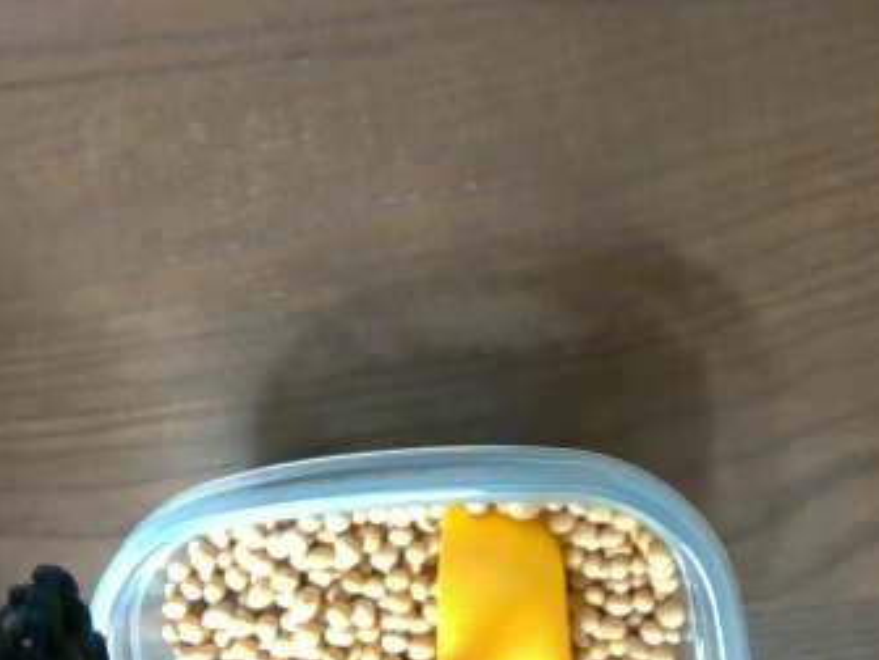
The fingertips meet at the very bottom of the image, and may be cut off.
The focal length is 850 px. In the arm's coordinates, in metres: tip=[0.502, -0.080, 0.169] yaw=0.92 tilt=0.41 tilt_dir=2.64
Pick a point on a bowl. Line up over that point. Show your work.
Bowl: at (464, 475)
Going straight down, the gripper lands at: (521, 451)
Gap right in the picture ≈ -0.014 m
Gap up in the picture ≈ -0.005 m
Picture right, in the arm's axes = (cos(yaw), sin(yaw)) = (cos(0.92), sin(0.92)) = (0.606, 0.796)
Picture up, in the arm's axes = (-sin(yaw), cos(yaw)) = (-0.796, 0.606)
Move = gap right × picture right + gap up × picture up = -0.014 × (0.606, 0.796) + (-0.005) × (-0.796, 0.606) = (-0.005, -0.014) m
New position = tip + move = (0.502, -0.080) + (-0.005, -0.014) = (0.497, -0.094) m
Length of the move = √((-0.005)² + (-0.014)²) = 0.015 m
Already lined up (within 0.02 m)? 0.015 < 0.02, so yes
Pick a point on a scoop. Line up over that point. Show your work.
Scoop: at (506, 640)
Going straight down, the gripper lands at: (521, 451)
Gap right in the picture ≈ -0.003 m
Gap up in the picture ≈ -0.045 m
Picture right, in the arm's axes = (cos(yaw), sin(yaw)) = (cos(0.92), sin(0.92)) = (0.606, 0.796)
Picture up, in the arm's axes = (-sin(yaw), cos(yaw)) = (-0.796, 0.606)
Move = gap right × picture right + gap up × picture up = -0.003 × (0.606, 0.796) + (-0.045) × (-0.796, 0.606) = (0.034, -0.030) m
New position = tip + move = (0.502, -0.080) + (0.034, -0.030) = (0.536, -0.110) m
Length of the move = √(0.034² + (-0.030)²) = 0.045 m
Already lined up (within 0.02 m)? 0.045 ≥ 0.02, so no
